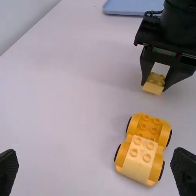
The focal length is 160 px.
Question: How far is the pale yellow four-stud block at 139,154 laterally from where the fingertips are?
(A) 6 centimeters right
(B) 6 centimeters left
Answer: A

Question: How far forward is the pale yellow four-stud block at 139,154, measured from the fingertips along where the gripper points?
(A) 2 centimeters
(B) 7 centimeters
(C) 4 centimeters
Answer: B

